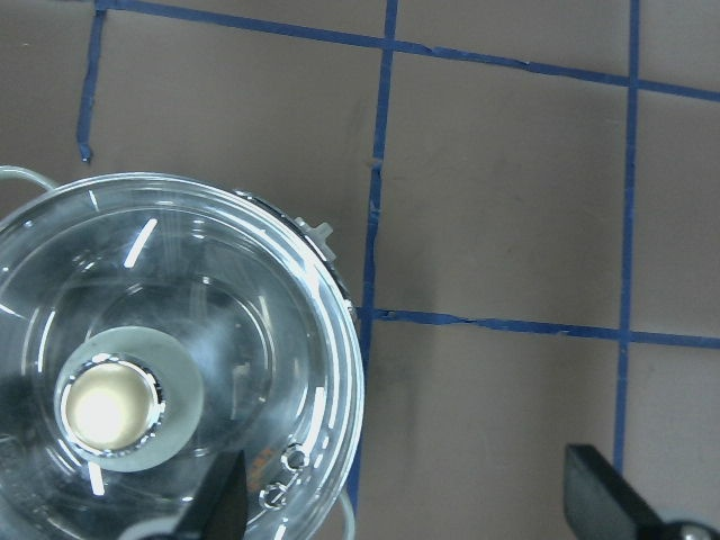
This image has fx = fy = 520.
The estimated depth of the spot at 105,73 from the camera is 0.425 metres.
The estimated depth of the spot at 342,447 from the camera is 0.305 metres.
The estimated depth of the spot at 586,500 from the camera is 0.130 metres.
The estimated depth of the spot at 371,182 from the camera is 0.448 metres.
